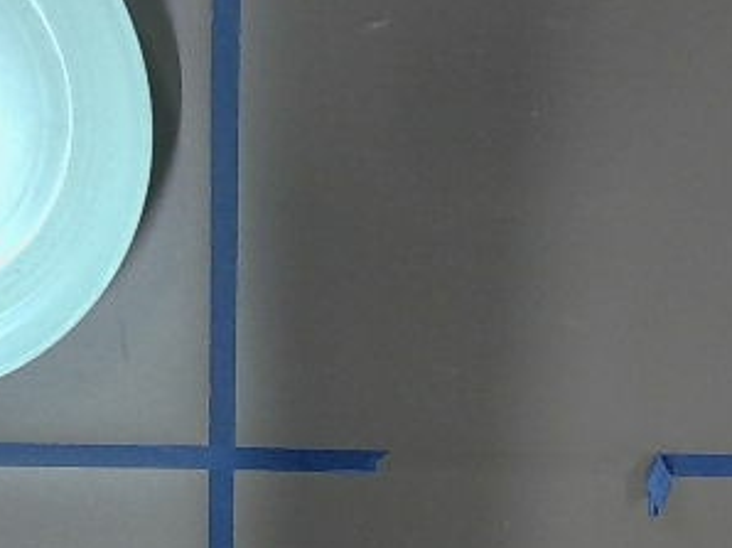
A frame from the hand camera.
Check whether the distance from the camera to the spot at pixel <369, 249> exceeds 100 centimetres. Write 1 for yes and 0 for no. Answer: 0
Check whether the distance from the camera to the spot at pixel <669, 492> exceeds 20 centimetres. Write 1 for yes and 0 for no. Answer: 1
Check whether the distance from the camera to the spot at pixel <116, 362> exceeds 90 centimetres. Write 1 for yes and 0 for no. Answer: 0
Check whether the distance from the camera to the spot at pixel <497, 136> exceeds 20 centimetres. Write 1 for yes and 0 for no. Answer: 1
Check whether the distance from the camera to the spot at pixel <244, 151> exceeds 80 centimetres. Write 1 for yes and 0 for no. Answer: 0
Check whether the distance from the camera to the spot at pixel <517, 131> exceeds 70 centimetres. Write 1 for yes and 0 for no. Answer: 0
